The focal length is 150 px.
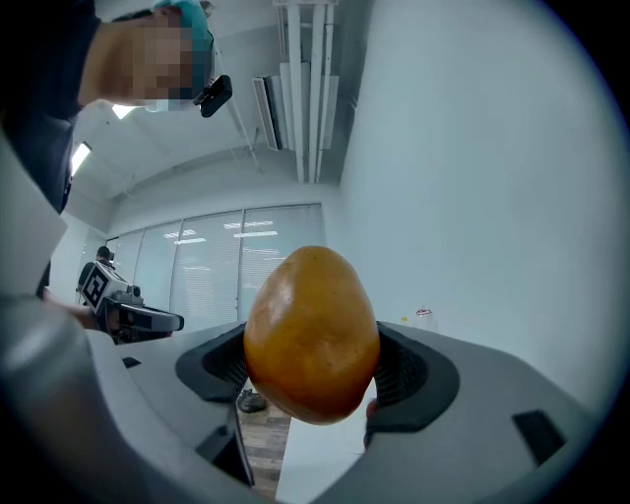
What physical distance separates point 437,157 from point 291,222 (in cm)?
180.4

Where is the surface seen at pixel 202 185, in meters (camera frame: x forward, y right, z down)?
(2.289, -2.113, -1.211)

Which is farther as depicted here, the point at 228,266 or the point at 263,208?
the point at 263,208

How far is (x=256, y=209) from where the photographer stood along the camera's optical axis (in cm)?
212.3

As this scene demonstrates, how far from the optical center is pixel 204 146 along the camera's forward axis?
197.0 cm

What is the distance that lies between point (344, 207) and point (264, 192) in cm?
126.1

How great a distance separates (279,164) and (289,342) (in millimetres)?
2857

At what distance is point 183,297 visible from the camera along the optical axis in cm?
169.9

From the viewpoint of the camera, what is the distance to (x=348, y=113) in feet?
4.513

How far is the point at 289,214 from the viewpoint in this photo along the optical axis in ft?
6.860

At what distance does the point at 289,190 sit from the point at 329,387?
7.880 feet

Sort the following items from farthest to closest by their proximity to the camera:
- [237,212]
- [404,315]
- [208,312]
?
[237,212], [208,312], [404,315]

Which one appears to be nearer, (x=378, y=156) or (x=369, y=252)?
(x=378, y=156)

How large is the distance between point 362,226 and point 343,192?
0.887 m

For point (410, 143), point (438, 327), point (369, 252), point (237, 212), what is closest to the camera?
point (438, 327)

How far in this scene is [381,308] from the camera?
39.36 inches

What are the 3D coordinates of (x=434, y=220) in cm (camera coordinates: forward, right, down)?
(49.6, 48.2, -11.9)

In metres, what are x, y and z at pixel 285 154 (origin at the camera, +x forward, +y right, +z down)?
(2.463, -0.528, -1.779)

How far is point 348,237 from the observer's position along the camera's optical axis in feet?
6.089

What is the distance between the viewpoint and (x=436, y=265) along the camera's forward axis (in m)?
0.497

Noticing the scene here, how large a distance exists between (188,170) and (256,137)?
74.72 inches

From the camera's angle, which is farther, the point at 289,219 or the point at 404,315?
the point at 289,219

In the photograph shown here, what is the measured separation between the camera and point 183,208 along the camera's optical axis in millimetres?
2139
